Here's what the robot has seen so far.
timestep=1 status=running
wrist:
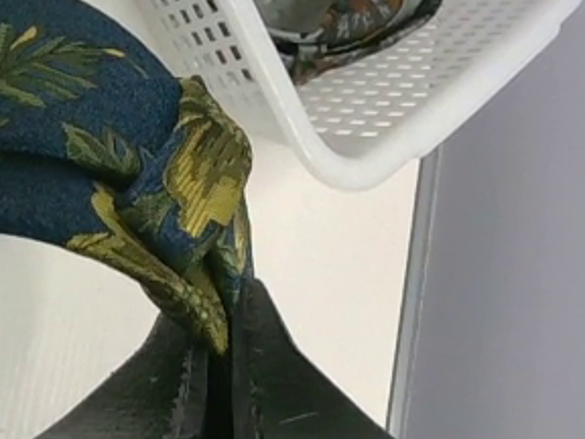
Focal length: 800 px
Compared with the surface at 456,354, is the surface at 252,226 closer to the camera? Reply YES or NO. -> YES
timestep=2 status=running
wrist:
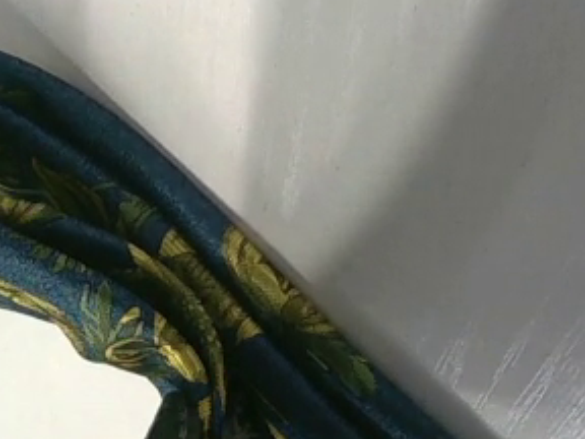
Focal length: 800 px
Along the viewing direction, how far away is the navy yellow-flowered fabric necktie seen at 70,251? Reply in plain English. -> It's 138 millimetres away.
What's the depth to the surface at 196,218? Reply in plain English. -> It's roughly 135 millimetres from the lens.
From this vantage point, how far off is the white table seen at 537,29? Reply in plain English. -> I'd say 88 millimetres.
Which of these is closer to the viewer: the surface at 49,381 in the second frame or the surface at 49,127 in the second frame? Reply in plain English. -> The surface at 49,127 in the second frame is closer to the camera.
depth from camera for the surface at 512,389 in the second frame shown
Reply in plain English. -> It's about 120 millimetres away.
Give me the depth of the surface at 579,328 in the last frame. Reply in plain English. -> Estimated at 106 millimetres.
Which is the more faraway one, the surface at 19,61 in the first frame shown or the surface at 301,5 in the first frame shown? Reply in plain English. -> I think the surface at 301,5 in the first frame shown.
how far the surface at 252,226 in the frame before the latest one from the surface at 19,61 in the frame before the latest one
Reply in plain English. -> It's about 360 millimetres.
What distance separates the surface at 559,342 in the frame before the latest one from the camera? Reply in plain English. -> 521 millimetres.
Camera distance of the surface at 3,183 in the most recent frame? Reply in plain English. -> The depth is 142 millimetres.
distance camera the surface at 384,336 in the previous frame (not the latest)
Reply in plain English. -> Roughly 531 millimetres.
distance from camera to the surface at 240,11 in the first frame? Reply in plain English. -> 322 millimetres or so.
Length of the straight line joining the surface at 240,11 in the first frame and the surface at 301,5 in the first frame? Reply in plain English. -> approx 80 millimetres
